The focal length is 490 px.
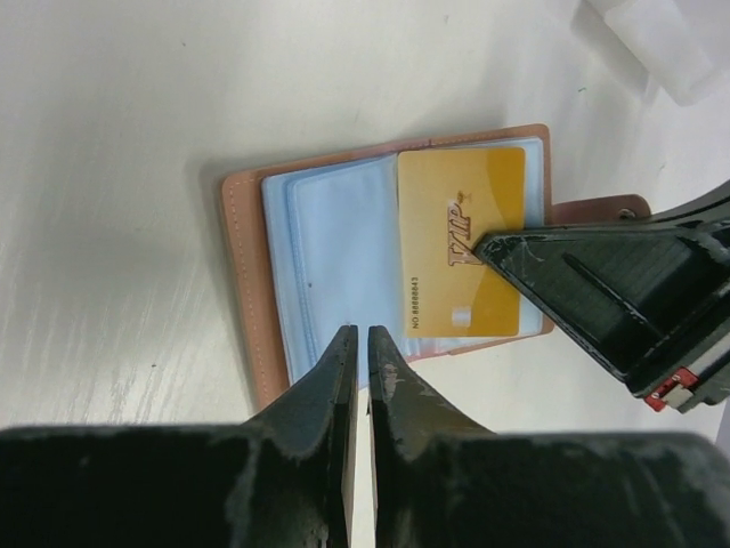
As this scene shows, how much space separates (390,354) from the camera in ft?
0.381

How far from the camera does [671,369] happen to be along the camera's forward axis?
181mm

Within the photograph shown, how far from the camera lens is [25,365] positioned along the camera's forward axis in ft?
0.473

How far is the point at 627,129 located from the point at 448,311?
22.4cm

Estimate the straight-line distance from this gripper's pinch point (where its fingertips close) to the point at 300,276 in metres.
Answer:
0.047

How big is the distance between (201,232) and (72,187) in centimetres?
4.1

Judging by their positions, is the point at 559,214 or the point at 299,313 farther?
the point at 559,214

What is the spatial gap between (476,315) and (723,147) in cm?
40.5

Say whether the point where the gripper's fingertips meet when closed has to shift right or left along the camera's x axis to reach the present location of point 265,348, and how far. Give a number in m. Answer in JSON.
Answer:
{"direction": "left", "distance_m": 0.037}

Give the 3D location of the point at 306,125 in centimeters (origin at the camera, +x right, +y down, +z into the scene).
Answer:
(-2.2, -5.7, 18.8)

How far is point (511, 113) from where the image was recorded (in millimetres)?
261

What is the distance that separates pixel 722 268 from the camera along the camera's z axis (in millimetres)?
183

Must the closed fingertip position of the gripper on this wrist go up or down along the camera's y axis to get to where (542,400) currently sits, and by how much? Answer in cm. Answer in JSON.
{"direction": "down", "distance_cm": 6.6}

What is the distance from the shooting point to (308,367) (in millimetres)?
194

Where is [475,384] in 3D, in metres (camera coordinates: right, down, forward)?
(0.063, 0.063, 0.281)

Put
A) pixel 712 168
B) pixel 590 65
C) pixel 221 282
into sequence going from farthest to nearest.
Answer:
pixel 712 168 > pixel 590 65 > pixel 221 282

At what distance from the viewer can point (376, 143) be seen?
21.0 cm

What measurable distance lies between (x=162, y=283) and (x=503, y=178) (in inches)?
5.50

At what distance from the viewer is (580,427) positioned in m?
0.372

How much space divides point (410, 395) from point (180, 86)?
0.413 feet

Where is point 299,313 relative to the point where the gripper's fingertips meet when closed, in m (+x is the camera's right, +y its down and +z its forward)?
(-0.024, -0.004, 0.039)

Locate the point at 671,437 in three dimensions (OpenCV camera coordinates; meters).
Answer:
(0.021, 0.011, 0.033)

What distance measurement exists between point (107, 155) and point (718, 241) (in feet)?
0.698

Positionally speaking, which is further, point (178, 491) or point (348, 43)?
point (348, 43)

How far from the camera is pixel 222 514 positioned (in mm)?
30

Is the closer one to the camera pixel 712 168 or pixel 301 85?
pixel 301 85

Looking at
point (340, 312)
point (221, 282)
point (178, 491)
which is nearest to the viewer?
point (178, 491)
